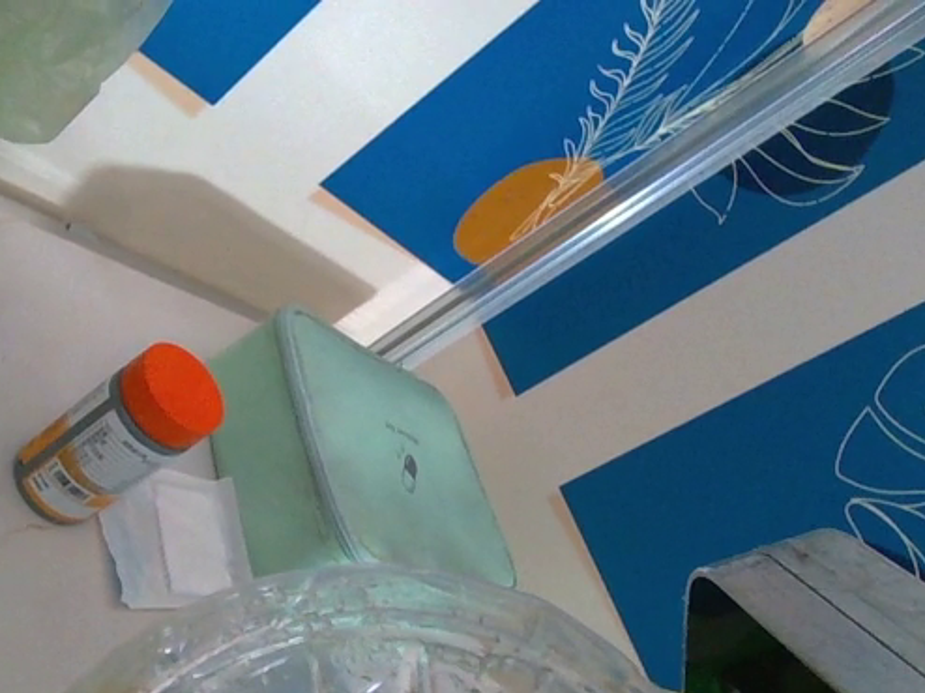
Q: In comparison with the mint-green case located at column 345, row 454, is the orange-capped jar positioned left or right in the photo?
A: left
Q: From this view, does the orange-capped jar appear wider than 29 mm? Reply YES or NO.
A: YES.
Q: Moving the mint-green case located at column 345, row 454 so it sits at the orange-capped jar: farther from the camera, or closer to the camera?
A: closer
